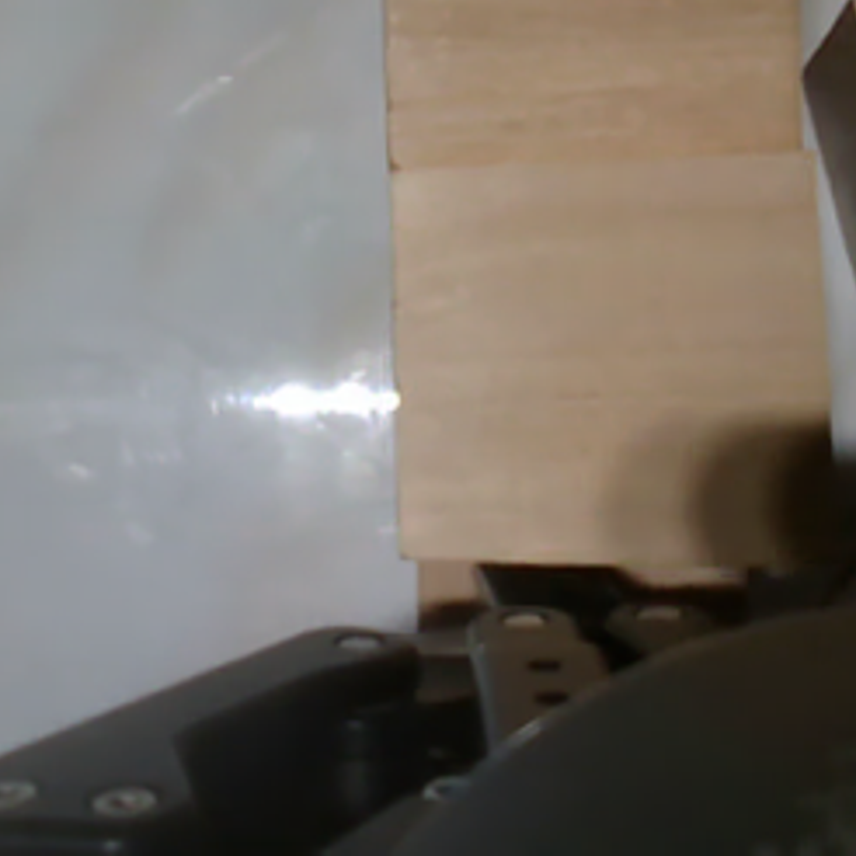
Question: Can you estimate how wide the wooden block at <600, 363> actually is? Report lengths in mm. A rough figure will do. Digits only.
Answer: 49

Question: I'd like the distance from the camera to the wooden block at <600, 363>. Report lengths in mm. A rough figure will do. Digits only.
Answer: 186

